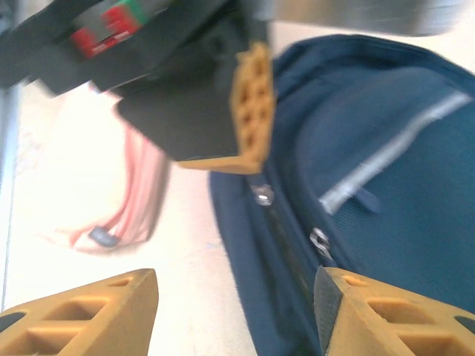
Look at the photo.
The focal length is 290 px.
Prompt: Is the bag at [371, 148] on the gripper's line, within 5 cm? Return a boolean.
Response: False

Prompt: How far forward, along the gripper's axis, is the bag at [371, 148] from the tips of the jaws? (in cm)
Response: 12.9 cm

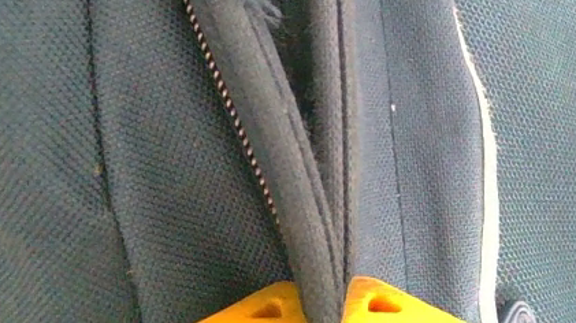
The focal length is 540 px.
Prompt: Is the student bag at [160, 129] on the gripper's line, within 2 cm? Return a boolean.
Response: False

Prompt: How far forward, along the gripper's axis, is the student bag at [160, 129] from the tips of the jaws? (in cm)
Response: 0.8 cm

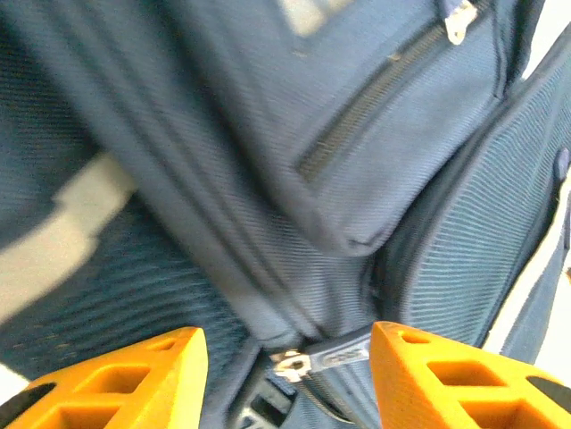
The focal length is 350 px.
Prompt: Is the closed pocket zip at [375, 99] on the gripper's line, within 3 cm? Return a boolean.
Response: False

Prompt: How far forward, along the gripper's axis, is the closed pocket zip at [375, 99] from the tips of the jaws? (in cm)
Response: 3.2 cm

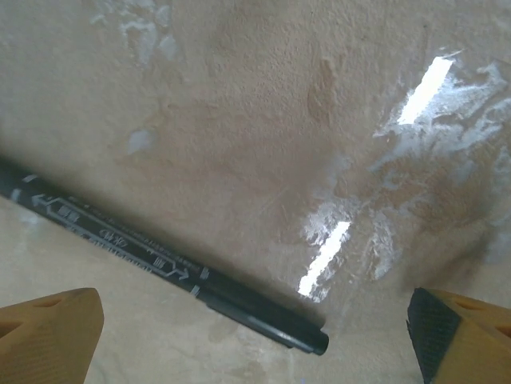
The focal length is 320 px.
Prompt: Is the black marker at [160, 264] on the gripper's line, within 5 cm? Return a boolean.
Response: True

